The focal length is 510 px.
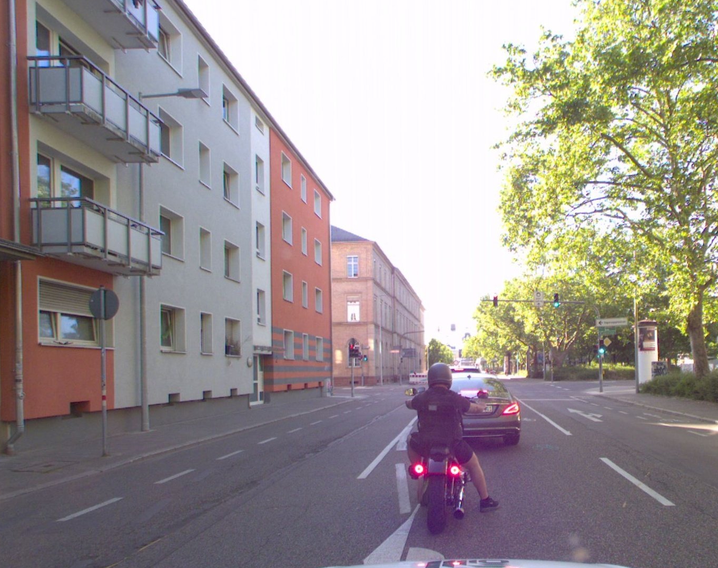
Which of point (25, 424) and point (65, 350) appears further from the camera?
point (65, 350)

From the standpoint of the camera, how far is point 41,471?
9279 millimetres

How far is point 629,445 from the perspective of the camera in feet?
28.3

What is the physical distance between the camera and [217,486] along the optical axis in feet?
24.1

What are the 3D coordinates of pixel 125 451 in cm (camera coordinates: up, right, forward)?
(-338, -457, 1104)

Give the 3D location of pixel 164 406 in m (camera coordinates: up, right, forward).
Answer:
(-3.60, -5.46, 15.92)

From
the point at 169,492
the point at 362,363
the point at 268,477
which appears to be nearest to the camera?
the point at 169,492

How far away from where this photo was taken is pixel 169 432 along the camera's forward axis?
13934 mm

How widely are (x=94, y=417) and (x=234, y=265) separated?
346 inches

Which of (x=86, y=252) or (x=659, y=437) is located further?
(x=86, y=252)

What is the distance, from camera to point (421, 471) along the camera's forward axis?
14.8 ft

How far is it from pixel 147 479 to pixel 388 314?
5064 centimetres

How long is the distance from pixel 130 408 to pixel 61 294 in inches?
130

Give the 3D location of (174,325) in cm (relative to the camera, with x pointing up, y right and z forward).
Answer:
(-136, -534, 1681)

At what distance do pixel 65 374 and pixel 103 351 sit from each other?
122 centimetres

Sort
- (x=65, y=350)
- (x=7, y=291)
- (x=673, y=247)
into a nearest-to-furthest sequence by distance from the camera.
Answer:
(x=7, y=291)
(x=65, y=350)
(x=673, y=247)

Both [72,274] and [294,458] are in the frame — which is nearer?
[294,458]

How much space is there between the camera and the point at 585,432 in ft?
34.9

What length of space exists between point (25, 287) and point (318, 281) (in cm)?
1976

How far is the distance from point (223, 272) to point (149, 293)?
14.3ft

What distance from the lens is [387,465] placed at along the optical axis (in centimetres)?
787

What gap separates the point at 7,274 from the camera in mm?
11158

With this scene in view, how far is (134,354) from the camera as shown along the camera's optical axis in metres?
14.4
